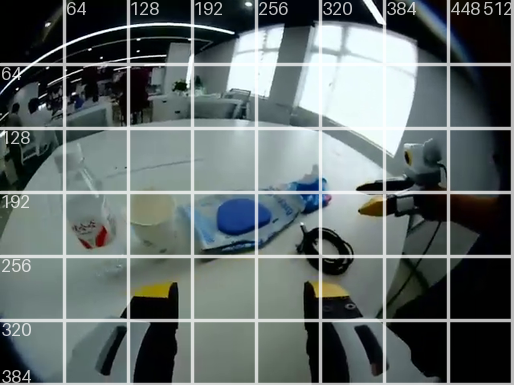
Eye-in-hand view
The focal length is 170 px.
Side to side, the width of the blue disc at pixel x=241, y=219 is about 9.5 cm.
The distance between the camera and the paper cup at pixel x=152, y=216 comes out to 19.9 cm.
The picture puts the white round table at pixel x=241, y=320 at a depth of 17.3 cm.
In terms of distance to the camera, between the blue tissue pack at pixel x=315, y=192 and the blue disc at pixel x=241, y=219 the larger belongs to the blue tissue pack.
